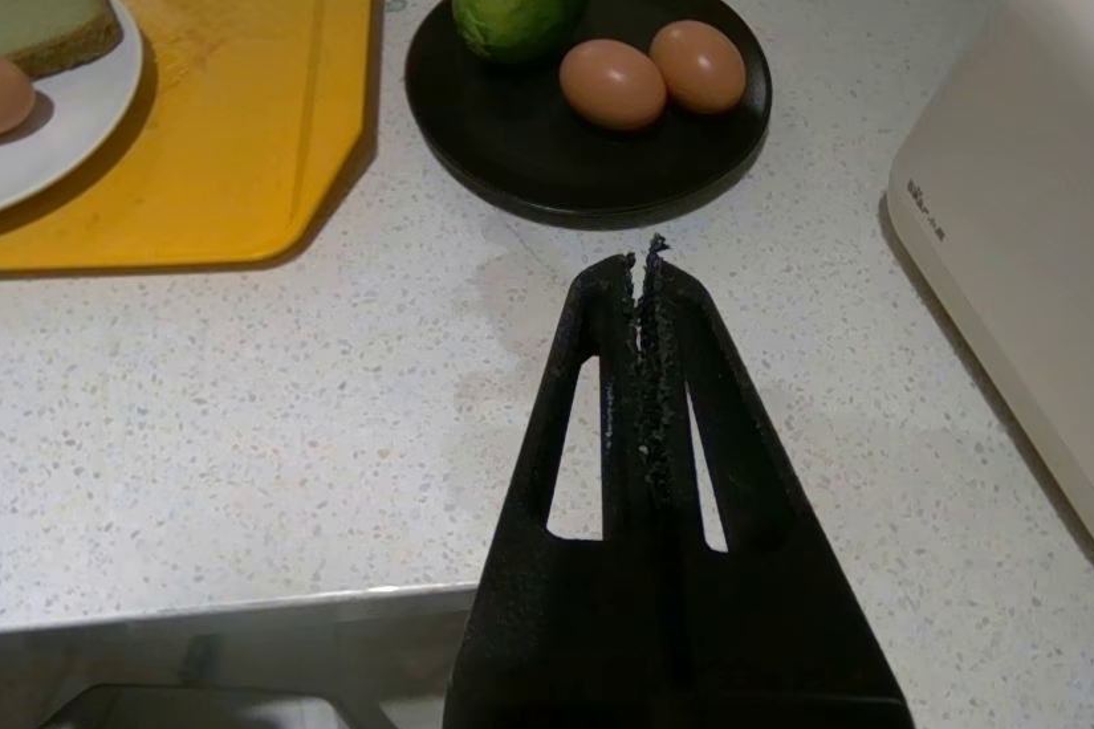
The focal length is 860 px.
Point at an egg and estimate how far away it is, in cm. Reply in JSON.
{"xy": [610, 78], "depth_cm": 44.0}
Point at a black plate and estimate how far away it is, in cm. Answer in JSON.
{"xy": [569, 174], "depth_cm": 45.2}
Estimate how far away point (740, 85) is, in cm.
45.2
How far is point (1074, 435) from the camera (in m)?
0.348
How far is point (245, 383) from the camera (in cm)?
38.8
